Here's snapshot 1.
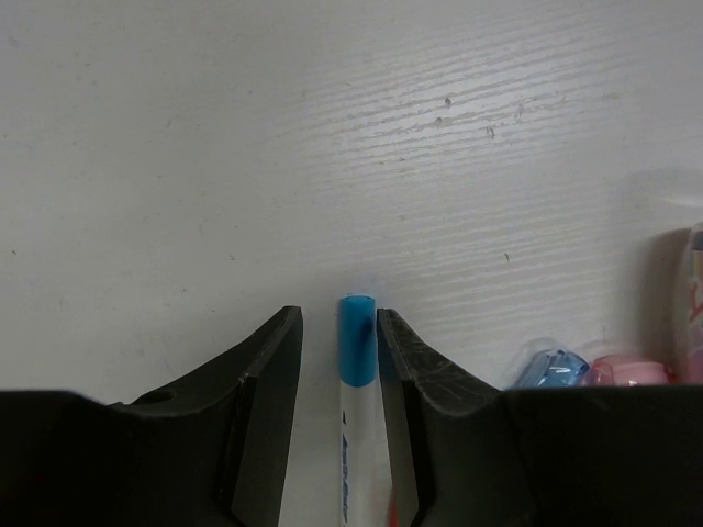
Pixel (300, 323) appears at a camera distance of 14.6 centimeters.
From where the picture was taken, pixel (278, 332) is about 11.7 centimeters away.
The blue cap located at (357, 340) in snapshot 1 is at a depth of 15.2 centimeters.
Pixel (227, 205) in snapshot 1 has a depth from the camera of 15.3 centimeters.
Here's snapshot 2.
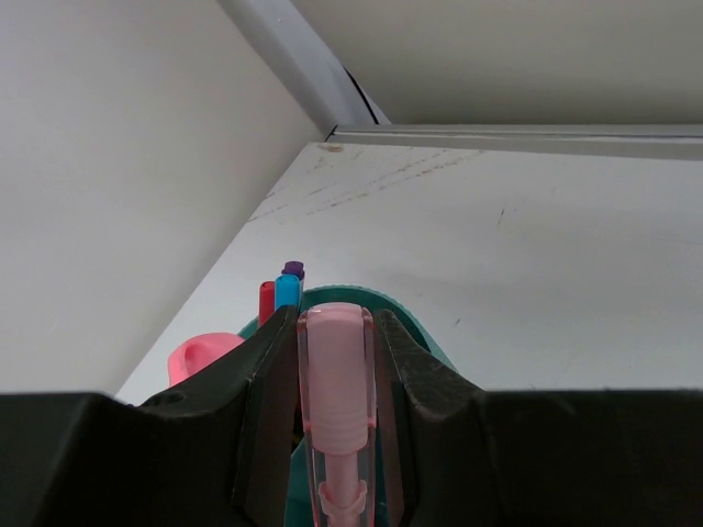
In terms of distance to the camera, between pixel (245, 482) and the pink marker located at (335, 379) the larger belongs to the pink marker located at (335, 379).
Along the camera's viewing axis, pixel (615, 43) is 30.9 centimeters out.
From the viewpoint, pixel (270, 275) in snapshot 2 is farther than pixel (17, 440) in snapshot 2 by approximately 39.4 centimeters.
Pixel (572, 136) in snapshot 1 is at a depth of 14.9 centimeters.
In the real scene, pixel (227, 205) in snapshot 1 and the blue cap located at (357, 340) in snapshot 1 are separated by 6.7 centimeters, point to point.
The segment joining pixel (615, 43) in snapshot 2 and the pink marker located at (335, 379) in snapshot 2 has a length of 32.8 centimeters.
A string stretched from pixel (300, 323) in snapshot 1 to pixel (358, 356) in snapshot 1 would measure 2.4 centimeters.
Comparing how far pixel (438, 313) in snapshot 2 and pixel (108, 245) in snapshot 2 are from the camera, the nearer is pixel (438, 313) in snapshot 2.
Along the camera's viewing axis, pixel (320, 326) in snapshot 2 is 13.9 centimeters out.
